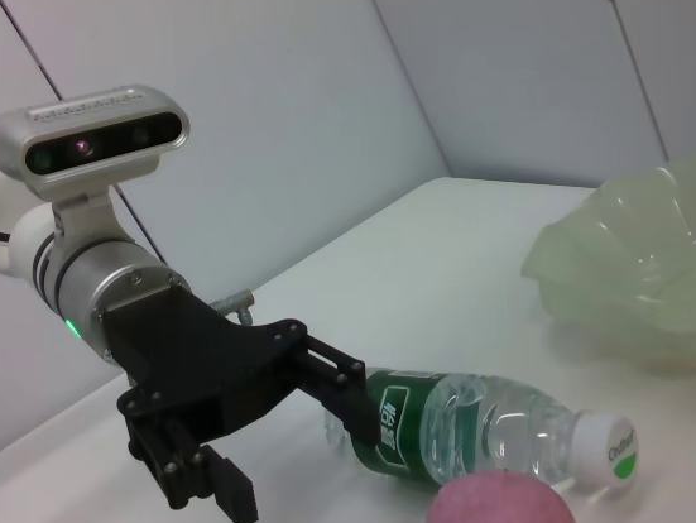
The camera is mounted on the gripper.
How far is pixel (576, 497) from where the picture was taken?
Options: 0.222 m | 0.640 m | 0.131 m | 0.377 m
0.377 m

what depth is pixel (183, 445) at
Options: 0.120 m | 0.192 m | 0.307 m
0.307 m

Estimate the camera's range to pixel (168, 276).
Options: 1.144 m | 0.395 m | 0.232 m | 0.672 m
0.395 m

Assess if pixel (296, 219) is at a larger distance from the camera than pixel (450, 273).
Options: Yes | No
Yes

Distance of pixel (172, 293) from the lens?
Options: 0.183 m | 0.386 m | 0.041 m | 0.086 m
0.386 m

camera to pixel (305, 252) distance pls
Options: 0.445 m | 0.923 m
0.923 m

